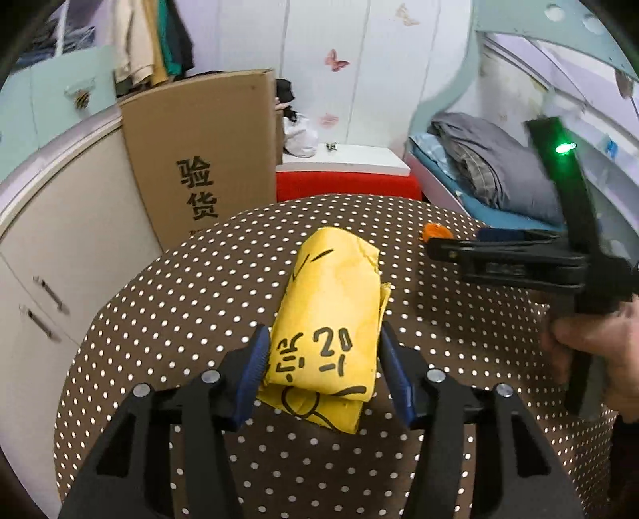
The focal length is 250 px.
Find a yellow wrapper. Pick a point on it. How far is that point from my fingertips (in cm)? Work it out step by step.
Where the fingertips would meet: pixel (320, 330), depth ≈ 13.1 cm
Yellow wrapper: pixel (322, 361), depth ≈ 9.4 cm
Forward = object depth - fingertip depth = 9.4 - 13.1 = -3.7 cm
Right of the fingertips ≈ 0.1 cm
Down from the fingertips ≈ 0.3 cm
Total distance = √(forward² + right² + down²) = √((-3.7)² + 0.1² + 0.3²) = 3.7 cm
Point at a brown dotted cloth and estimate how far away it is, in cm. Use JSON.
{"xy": [196, 305], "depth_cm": 15.3}
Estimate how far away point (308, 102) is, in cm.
107.6
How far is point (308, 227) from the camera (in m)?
0.219
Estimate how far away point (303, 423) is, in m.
0.110
